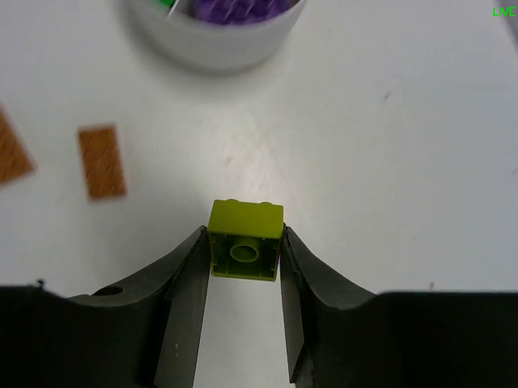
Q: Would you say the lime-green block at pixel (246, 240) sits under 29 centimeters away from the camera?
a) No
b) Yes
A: b) Yes
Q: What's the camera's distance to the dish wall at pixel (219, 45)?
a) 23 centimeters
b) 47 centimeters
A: a) 23 centimeters
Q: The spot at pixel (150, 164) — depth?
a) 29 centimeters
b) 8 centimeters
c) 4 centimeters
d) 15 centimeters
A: a) 29 centimeters
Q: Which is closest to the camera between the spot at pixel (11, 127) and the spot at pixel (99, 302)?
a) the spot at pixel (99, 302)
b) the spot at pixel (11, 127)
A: a) the spot at pixel (99, 302)
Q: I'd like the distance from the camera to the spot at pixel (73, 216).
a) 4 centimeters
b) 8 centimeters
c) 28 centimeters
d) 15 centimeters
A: c) 28 centimeters
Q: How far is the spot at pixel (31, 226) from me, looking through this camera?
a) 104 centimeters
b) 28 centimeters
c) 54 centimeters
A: b) 28 centimeters
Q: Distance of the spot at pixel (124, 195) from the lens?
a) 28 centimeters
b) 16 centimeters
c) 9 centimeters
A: a) 28 centimeters
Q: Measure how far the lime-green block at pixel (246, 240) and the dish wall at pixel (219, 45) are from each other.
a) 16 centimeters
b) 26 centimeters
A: a) 16 centimeters
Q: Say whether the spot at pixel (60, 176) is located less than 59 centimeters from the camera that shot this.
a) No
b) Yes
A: b) Yes
